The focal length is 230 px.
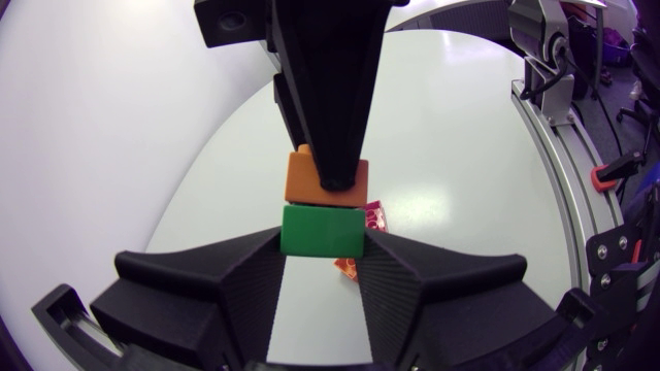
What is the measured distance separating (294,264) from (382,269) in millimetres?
251

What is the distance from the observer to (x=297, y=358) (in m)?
0.199

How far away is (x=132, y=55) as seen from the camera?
0.508 metres

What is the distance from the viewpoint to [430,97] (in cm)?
38.2

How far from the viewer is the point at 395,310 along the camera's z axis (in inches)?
1.94

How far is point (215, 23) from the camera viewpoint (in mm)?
110

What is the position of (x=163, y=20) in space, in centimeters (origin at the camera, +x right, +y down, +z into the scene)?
(-57.4, -54.4, 59.3)

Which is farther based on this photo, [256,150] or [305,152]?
[256,150]

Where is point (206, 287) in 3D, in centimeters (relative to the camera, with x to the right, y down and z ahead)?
(-2.1, 2.3, 3.7)

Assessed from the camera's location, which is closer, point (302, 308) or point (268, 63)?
point (302, 308)

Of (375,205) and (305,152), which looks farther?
(375,205)

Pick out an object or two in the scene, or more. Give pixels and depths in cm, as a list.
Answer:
- orange brick (305,184): 9.1 cm
- green brick (321,229): 9.2 cm

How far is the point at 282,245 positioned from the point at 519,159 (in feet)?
1.015

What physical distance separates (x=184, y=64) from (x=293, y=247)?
2.881 ft

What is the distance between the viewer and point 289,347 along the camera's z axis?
21.1 centimetres

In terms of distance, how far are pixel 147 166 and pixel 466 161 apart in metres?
0.781

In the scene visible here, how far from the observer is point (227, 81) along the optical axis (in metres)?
0.889

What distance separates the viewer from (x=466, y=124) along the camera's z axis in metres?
0.303
